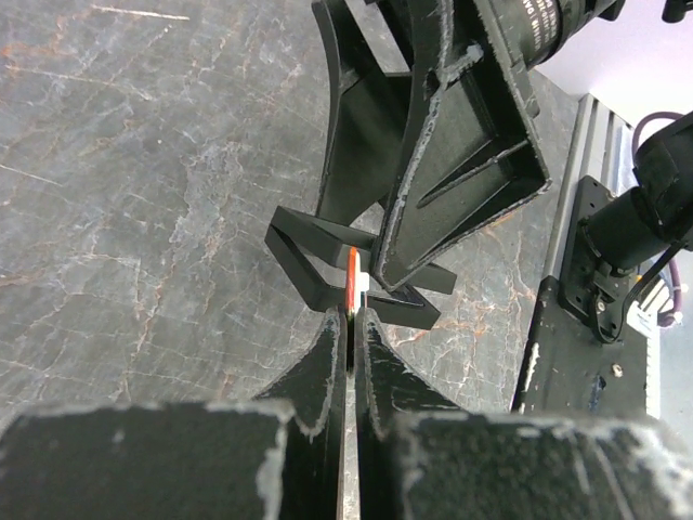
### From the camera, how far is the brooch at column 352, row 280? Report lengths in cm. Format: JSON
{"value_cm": 15.4}

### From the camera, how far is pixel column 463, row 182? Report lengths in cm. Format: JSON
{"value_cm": 19.0}

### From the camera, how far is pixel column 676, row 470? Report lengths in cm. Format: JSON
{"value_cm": 3.0}

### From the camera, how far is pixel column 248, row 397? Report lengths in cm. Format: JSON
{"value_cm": 25.3}

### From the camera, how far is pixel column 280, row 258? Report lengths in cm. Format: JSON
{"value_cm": 23.0}

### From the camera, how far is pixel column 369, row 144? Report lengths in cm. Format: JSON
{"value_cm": 24.4}

